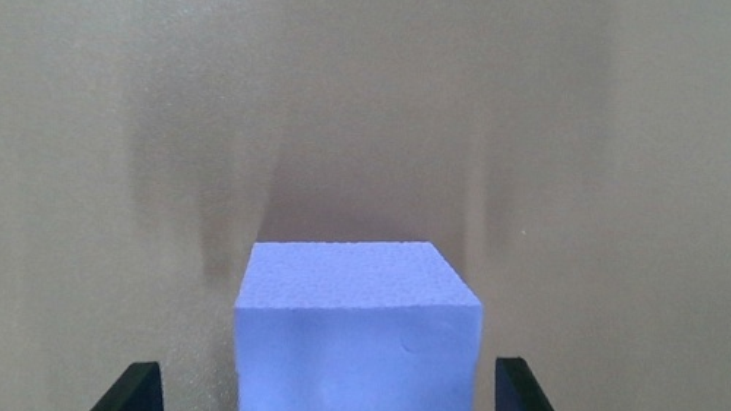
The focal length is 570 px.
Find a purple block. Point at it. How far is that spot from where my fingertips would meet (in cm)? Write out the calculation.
Where the fingertips would meet: pixel (328, 369), depth ≈ 16.4 cm
Purple block: pixel (357, 335), depth ≈ 13.6 cm
Forward = object depth − fingertip depth = 13.6 − 16.4 = -2.8 cm
Right of the fingertips ≈ 0.9 cm
Down from the fingertips ≈ -1.8 cm
Distance = √(forward² + right² + down²) = √((-2.8)² + 0.9² + (-1.8)²) = 3.4 cm
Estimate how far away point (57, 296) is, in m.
0.185
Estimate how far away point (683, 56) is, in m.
0.198
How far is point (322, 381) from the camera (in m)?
0.136
